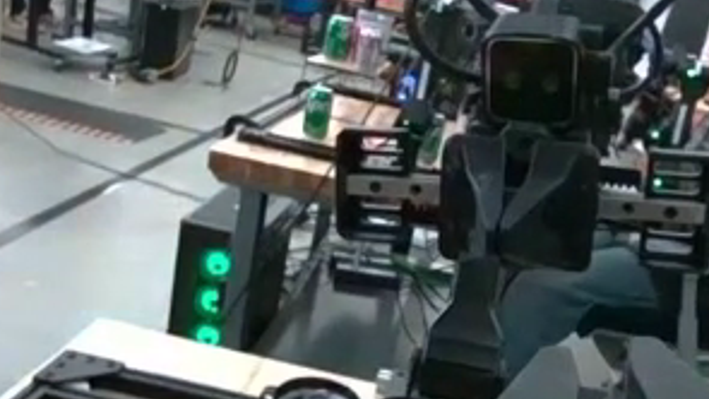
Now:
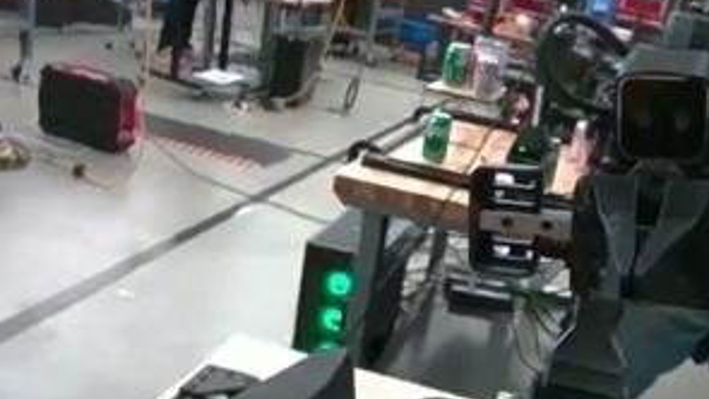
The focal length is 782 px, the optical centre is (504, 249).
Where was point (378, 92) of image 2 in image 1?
[259, 65]
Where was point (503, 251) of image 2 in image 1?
[375, 219]
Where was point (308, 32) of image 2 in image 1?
[183, 0]
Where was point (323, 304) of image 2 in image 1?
[200, 285]
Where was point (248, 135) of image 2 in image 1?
[118, 109]
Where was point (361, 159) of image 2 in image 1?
[237, 134]
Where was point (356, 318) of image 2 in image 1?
[234, 298]
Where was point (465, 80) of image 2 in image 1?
[347, 54]
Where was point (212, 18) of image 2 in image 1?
out of view
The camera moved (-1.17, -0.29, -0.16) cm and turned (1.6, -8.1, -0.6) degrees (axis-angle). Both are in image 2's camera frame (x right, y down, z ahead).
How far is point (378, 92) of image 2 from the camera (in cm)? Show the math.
Same point in image 1: (259, 65)
Lens distortion: small
With the camera's turn undone = (259, 65) rotated by (-1.6, 8.1, 0.6) degrees = (379, 92)
Shift in x = 379 − 378 = 1 px, too small to triangulate
Depth by eye ≈ 574.6 cm
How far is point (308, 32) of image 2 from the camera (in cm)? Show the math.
Same point in image 1: (183, 0)
Lens distortion: small
With the camera's turn undone = (183, 0) rotated by (-1.6, 8.1, 0.6) degrees = (310, 32)
Shift in x = 310 − 308 = 2 px, too small to triangulate
Depth by eye ≈ 550.9 cm
